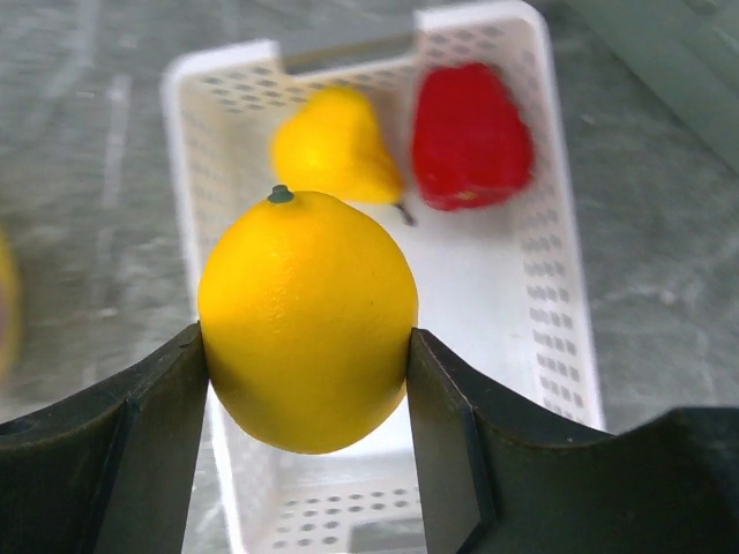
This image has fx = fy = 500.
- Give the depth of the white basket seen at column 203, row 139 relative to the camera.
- 30.5 centimeters
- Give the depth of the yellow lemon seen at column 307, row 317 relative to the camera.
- 12.2 centimeters
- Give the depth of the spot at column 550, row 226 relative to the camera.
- 29.2 centimeters
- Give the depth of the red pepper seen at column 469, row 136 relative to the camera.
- 28.8 centimeters
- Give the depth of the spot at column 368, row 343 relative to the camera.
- 12.9 centimeters
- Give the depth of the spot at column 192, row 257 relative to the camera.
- 27.3 centimeters
